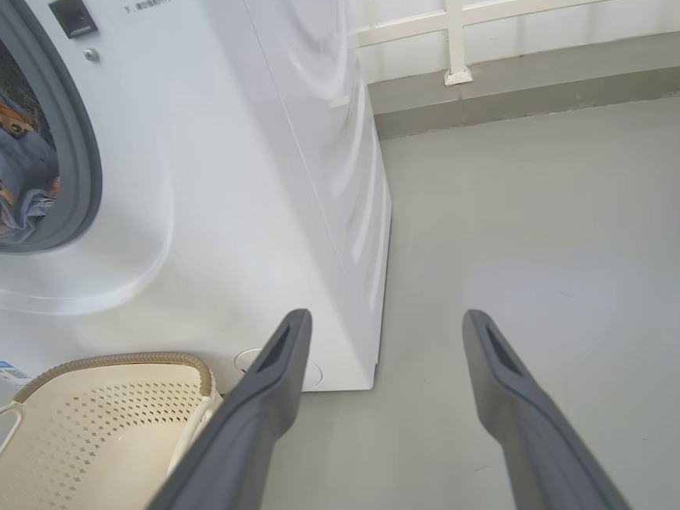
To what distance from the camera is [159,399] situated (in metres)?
0.522

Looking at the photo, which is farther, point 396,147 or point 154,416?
point 396,147

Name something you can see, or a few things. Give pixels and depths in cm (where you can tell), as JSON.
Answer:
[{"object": "white railing", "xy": [452, 35], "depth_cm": 91.9}, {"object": "grey rubber ring", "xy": [74, 165]}]

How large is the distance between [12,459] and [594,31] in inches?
58.62

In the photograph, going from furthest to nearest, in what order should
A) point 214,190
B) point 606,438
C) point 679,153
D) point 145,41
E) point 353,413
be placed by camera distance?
point 679,153 → point 353,413 → point 606,438 → point 214,190 → point 145,41

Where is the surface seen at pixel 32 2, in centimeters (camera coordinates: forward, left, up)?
(24.0, 19.0, 15.6)

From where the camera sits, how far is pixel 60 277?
43.0cm

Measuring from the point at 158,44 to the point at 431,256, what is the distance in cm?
52.9

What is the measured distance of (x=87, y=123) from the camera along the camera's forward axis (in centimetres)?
29.5

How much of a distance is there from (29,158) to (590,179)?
0.852 metres

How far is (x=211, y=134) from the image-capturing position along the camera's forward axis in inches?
10.41

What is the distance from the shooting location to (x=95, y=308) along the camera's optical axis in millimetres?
434

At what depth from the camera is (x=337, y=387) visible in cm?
49.0

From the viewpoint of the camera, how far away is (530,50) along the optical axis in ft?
3.405

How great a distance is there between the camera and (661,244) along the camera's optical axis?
0.539 meters

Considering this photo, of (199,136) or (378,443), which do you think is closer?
(199,136)

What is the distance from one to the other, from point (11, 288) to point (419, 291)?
52.9 cm

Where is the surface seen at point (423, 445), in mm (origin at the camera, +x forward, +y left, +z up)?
(430, -96, -221)
